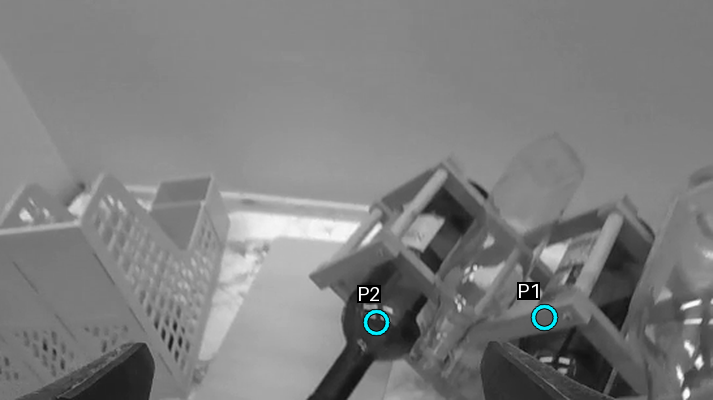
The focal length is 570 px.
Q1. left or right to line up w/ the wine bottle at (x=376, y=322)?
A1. right

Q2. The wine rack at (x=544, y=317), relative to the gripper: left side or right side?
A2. right

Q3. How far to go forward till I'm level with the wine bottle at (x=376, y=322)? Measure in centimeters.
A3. 20.7 cm

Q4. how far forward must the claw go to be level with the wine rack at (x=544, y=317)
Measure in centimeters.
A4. 16.2 cm

